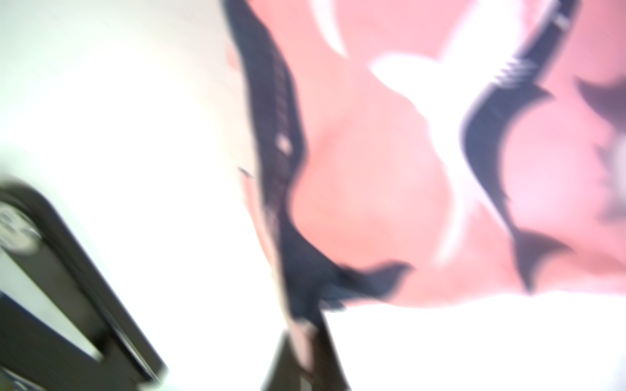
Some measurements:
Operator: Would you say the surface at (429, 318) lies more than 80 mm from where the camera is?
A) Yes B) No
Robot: A
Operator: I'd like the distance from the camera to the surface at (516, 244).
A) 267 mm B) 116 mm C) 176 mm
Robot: B
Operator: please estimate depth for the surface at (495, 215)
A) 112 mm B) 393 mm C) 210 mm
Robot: A
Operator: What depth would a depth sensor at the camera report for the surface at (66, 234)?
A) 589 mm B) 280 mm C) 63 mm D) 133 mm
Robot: D
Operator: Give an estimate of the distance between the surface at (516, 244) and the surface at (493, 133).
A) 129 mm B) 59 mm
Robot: B
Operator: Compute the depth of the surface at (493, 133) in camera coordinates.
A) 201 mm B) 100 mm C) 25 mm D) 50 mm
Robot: B
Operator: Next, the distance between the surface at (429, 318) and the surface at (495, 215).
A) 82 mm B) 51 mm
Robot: A
